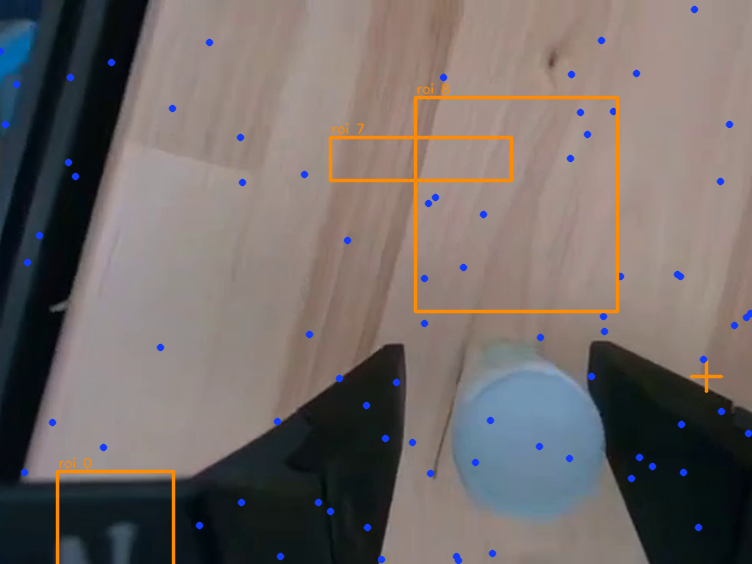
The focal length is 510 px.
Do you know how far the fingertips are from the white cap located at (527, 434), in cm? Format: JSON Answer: {"answer_cm": 2.4}
